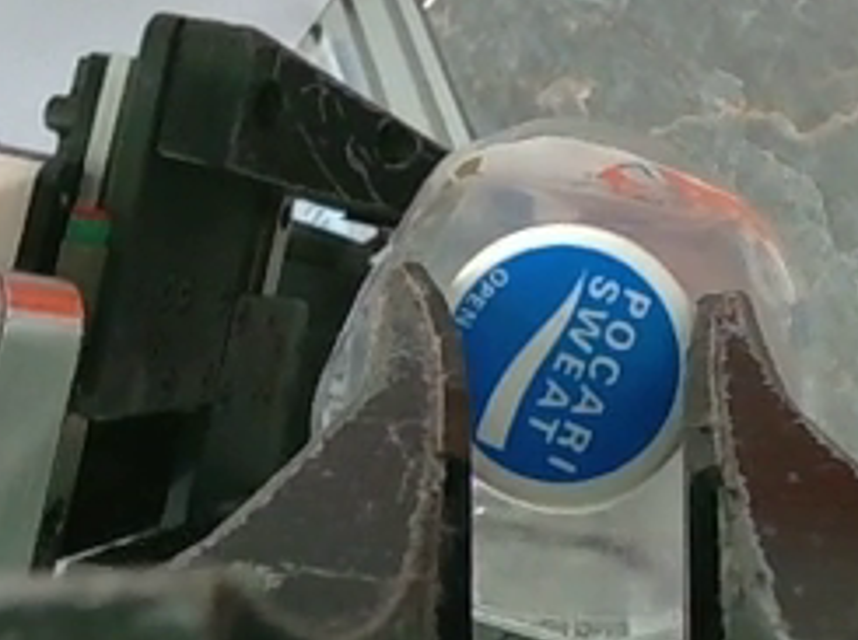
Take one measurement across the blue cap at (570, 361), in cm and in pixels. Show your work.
Physical span ≈ 3.0 cm
Endpoints: (570, 225), (570, 508)
Apparent span = 508 - 225 = 283 px
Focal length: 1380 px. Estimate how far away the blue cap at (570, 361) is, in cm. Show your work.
Depth = focal length · physical span / apparent span = 1380 · 3.0 / 283 = 14.6 cm
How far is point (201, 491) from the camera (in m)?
0.239
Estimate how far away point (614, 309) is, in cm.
14.4
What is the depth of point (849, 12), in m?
0.497
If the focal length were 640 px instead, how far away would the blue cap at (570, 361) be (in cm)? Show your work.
Depth = focal length · physical span / apparent span = 640 · 3.0 / 283 = 6.8 cm
